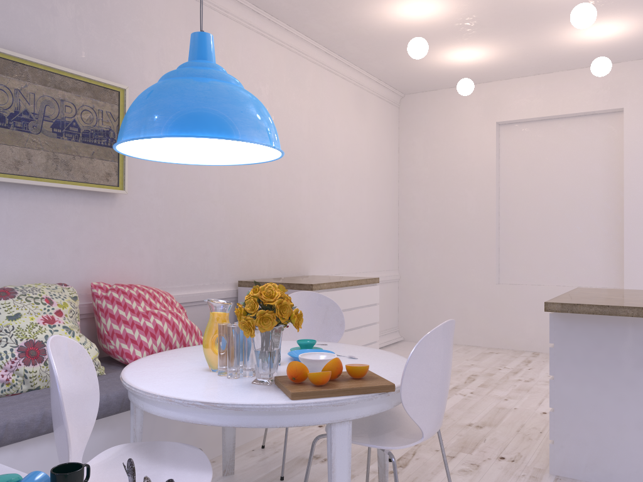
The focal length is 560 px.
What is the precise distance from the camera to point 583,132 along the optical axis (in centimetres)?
578

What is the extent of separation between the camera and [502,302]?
6048 millimetres

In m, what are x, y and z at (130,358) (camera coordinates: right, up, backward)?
(-0.95, -0.58, -2.77)

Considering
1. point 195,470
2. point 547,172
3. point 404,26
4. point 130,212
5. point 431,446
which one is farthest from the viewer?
point 547,172

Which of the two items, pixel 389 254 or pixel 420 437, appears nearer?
pixel 420 437

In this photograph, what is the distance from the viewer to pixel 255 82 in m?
4.36

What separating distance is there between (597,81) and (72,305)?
17.3ft

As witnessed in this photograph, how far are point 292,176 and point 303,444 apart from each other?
7.92 feet

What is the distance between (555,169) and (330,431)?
5.04 meters

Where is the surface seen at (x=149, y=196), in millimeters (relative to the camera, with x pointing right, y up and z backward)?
(-1072, 279, -3462)

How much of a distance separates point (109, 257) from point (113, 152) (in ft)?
1.97

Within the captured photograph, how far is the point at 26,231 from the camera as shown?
110 inches

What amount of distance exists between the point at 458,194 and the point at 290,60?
2.60 metres

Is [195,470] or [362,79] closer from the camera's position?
[195,470]

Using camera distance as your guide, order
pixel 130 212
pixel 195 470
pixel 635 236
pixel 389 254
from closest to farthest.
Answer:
pixel 195 470, pixel 130 212, pixel 635 236, pixel 389 254

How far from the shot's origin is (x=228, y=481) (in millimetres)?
2595

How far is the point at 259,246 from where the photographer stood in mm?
4407

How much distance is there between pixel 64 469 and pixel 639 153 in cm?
577

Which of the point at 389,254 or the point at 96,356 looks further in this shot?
the point at 389,254

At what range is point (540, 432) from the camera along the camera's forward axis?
331 centimetres

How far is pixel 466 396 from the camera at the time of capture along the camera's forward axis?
13.5ft

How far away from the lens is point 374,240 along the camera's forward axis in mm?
6148

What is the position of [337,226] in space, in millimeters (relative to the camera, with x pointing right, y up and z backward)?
(157, 138, -5453)
